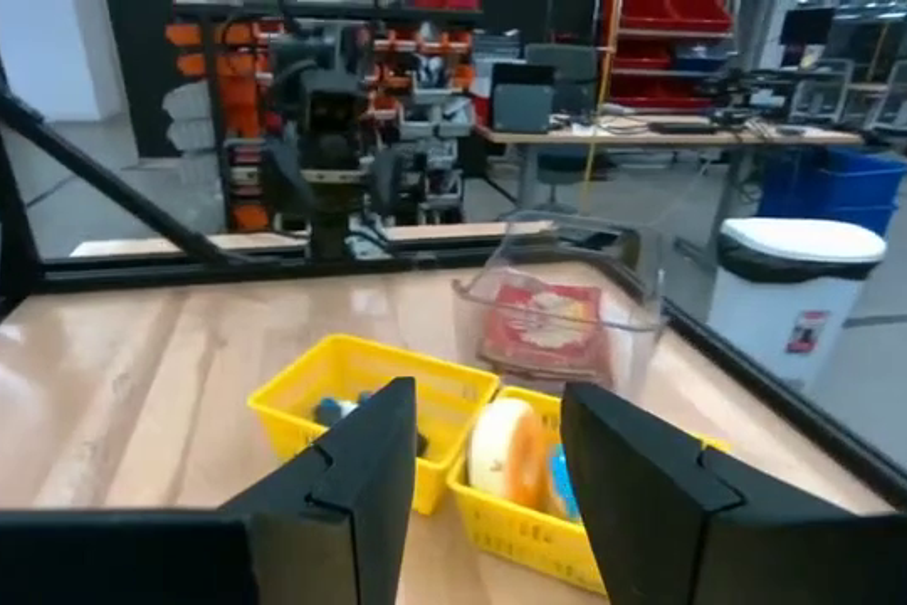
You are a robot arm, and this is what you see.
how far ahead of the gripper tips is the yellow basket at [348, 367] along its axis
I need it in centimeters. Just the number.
31.7
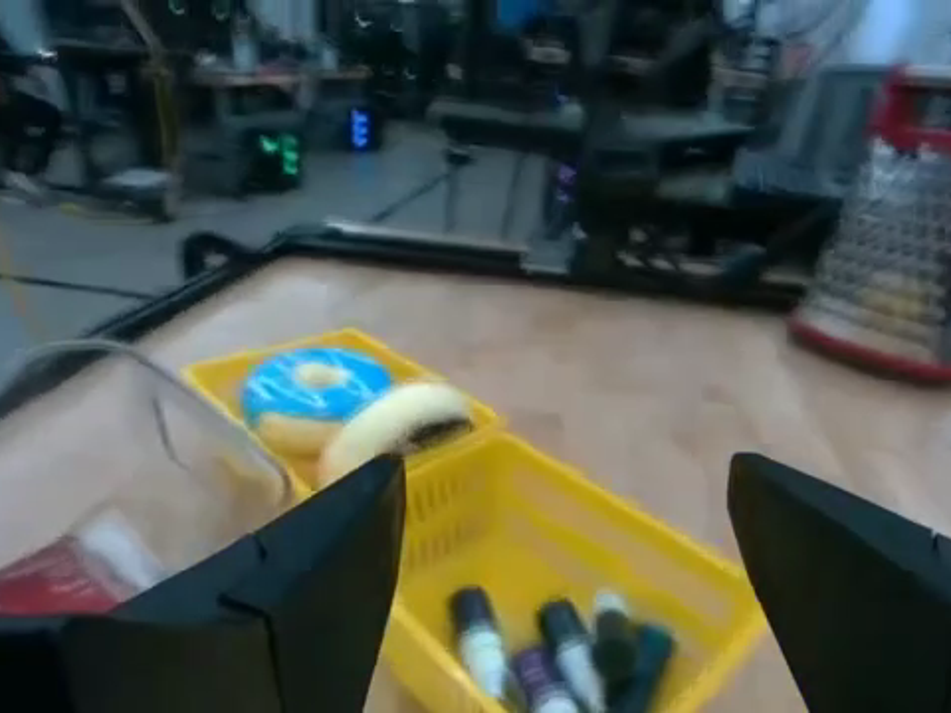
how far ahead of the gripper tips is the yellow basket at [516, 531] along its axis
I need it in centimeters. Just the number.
17.6
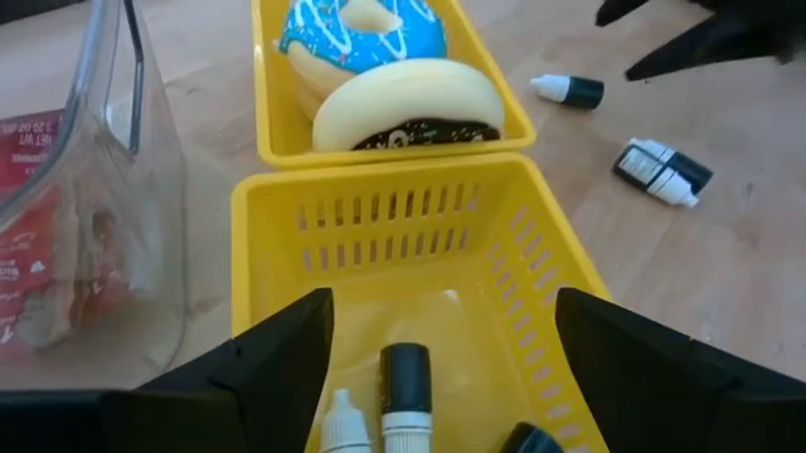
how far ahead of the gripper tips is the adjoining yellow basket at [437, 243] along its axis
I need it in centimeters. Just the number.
7.6
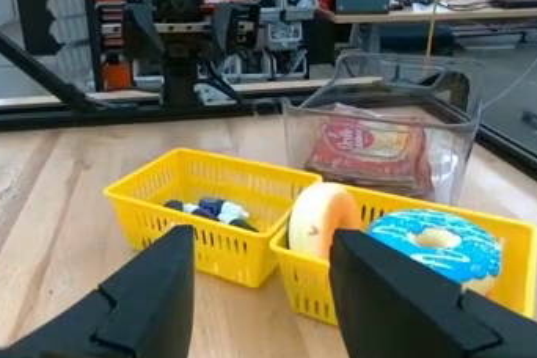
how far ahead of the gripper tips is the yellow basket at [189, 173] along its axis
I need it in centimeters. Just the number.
35.5
